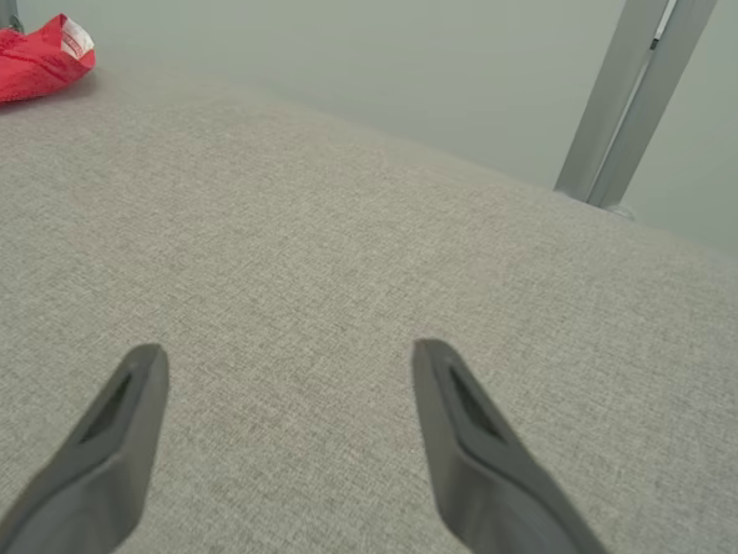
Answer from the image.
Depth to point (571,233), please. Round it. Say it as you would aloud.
thirty-seven centimetres

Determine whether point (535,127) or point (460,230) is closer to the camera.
point (460,230)

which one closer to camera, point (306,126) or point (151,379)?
point (151,379)

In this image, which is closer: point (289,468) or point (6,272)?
point (289,468)

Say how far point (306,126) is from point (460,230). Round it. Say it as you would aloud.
sixteen centimetres

